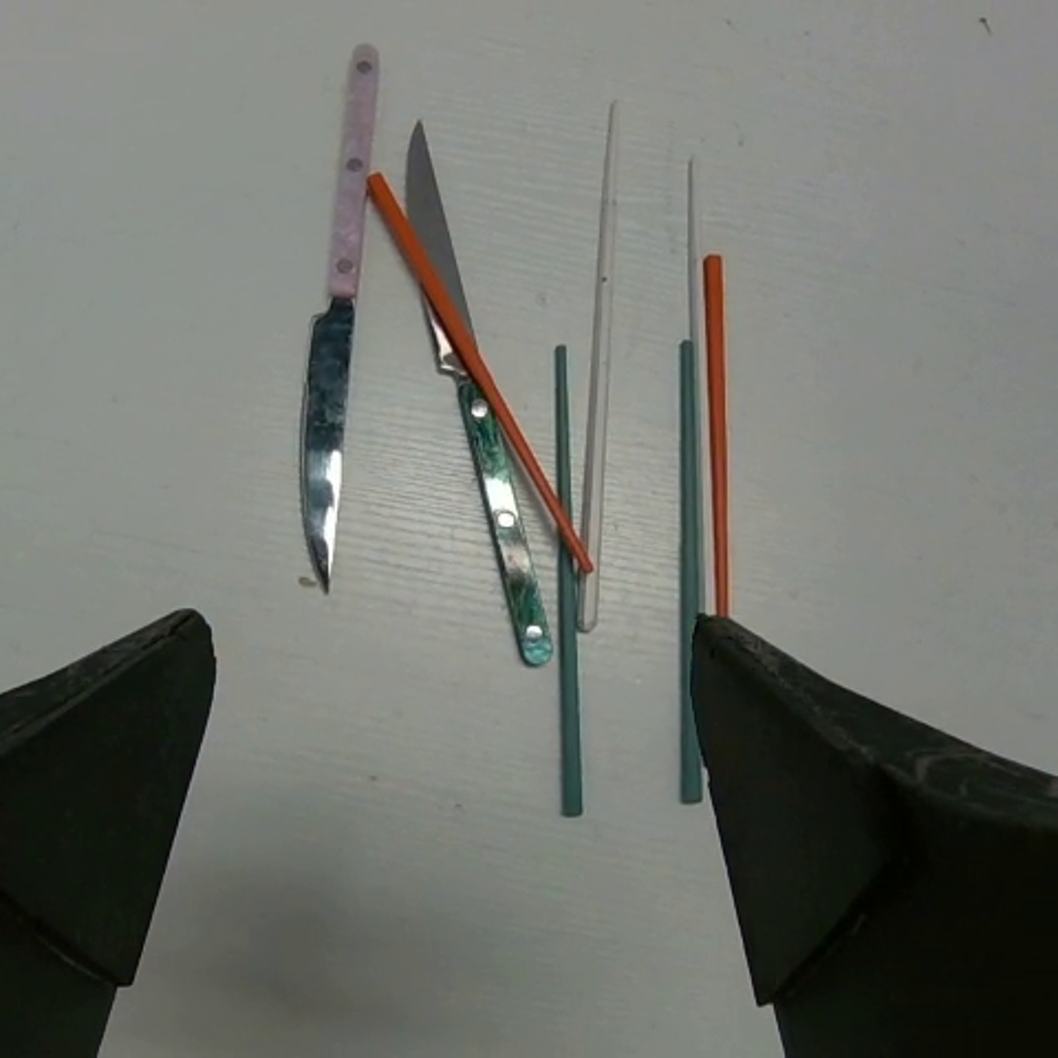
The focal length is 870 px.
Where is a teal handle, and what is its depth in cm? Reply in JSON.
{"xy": [483, 430], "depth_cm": 34.6}
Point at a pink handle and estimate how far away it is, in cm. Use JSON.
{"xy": [360, 104], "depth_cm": 36.9}
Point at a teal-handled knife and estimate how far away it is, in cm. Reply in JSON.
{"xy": [419, 186], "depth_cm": 36.6}
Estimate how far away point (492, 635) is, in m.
0.34
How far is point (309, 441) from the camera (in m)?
0.34
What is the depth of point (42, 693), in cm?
10.4
